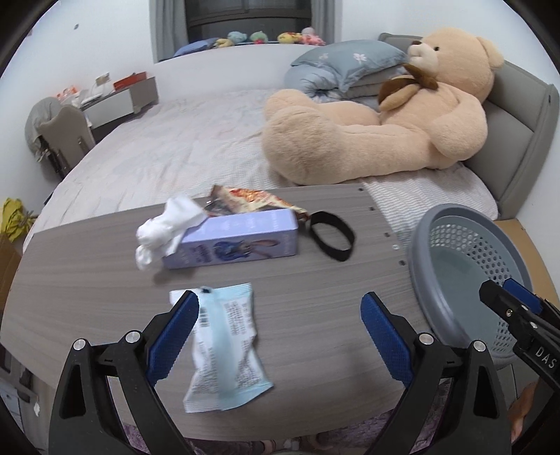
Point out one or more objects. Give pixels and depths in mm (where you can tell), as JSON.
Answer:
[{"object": "red snack bag", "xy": [251, 201], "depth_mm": 246}, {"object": "large teddy bear", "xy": [384, 112], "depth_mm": 658}, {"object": "bed", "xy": [168, 147], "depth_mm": 671}, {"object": "crumpled white tissue", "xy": [164, 228], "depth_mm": 181}, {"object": "wood-grain table", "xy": [315, 279], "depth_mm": 220}, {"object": "black band", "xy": [333, 237]}]

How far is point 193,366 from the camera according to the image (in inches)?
6.13

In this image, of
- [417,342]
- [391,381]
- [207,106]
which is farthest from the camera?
[207,106]

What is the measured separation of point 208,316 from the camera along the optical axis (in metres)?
0.155

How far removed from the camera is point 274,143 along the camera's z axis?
38.6 cm

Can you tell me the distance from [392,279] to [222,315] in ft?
0.597

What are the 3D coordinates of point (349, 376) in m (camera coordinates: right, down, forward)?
(0.060, 0.124, 0.151)

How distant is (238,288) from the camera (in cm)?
19.5

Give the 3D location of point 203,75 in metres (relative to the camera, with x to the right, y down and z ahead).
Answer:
(-0.588, -1.218, 1.236)

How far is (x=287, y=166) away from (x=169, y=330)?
15.02 inches

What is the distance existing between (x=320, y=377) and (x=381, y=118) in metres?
0.858

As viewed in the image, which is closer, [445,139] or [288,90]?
[445,139]

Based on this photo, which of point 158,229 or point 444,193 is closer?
point 158,229

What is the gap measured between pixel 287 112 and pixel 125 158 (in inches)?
27.84

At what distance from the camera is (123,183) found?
528mm

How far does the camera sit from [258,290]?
0.212 m

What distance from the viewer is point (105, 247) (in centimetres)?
24.5

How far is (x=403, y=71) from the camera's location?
0.736m
